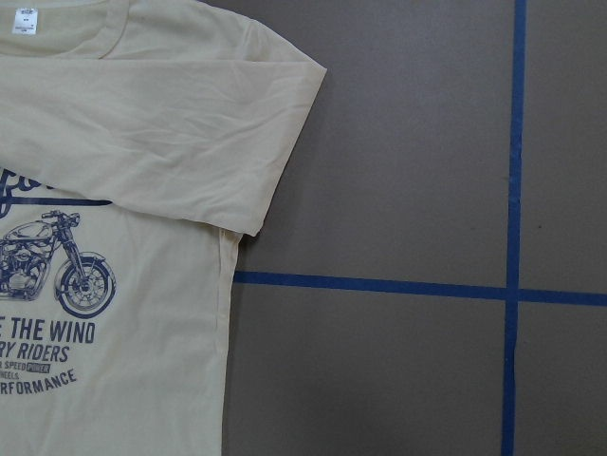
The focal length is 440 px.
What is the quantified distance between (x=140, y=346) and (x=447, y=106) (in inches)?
12.80

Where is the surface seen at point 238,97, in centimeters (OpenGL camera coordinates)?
(-5.6, 10.9, -37.1)

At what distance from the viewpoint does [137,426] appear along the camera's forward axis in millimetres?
354

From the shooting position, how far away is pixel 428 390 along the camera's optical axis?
353mm

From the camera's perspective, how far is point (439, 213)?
36.7 cm

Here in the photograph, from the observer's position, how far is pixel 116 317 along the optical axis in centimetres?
36.2

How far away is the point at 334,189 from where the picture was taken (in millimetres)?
372

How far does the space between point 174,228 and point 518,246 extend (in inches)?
11.28

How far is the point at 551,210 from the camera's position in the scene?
1.194 ft

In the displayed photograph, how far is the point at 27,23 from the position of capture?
0.394 metres

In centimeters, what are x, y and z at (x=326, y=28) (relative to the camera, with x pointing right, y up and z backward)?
(1.9, 17.4, -38.5)

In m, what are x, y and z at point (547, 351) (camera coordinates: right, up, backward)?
(0.196, -0.101, -0.353)

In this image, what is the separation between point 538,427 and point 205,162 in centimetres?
34.3

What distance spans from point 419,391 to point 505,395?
68mm

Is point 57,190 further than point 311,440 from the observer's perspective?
Yes

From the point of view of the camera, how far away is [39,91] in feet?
1.267

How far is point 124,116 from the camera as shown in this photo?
378 mm

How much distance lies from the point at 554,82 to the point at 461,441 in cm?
30.8

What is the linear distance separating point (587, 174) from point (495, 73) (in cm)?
11.4
